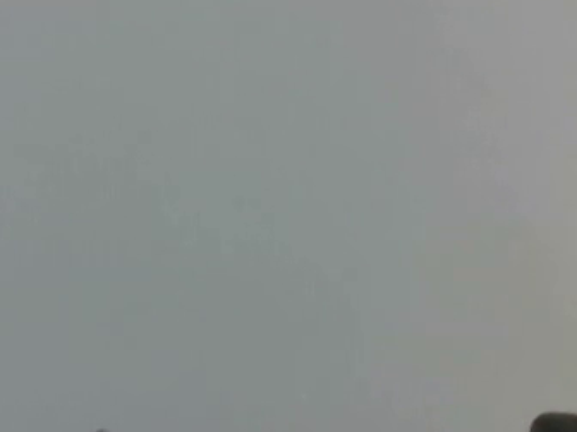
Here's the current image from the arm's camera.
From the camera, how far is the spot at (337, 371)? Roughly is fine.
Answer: 61 cm
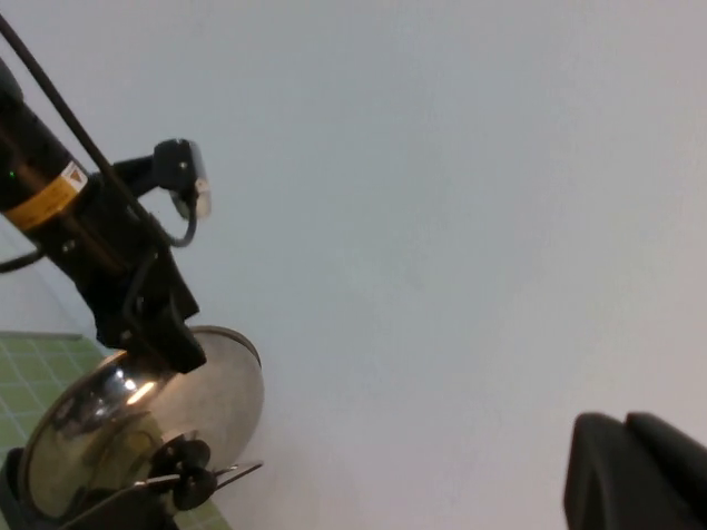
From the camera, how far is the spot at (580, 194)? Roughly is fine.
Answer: 56 cm
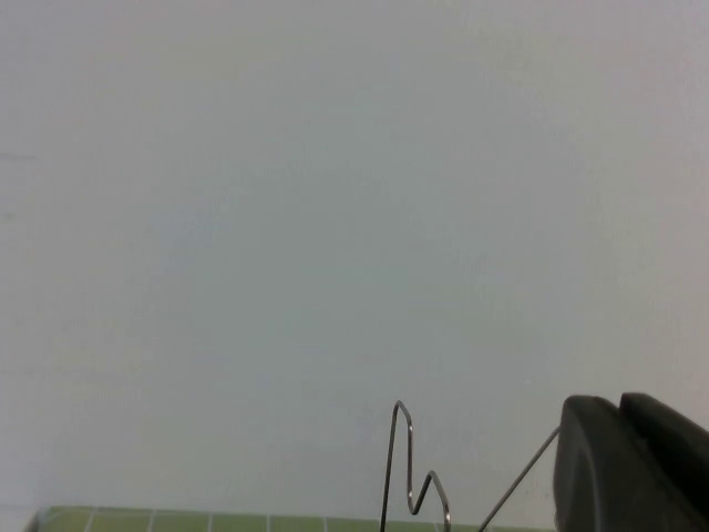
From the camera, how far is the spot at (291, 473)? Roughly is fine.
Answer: 62 cm
